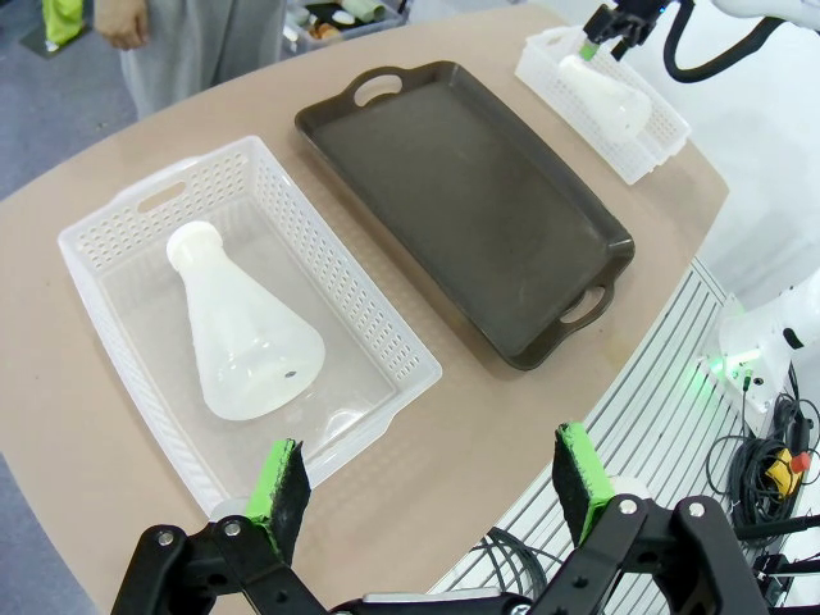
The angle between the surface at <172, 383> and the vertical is 89°.
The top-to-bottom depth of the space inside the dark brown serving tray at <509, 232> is 2 centimeters.
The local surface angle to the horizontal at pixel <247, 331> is 21°.
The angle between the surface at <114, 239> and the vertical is 6°.
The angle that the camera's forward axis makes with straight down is 28°.
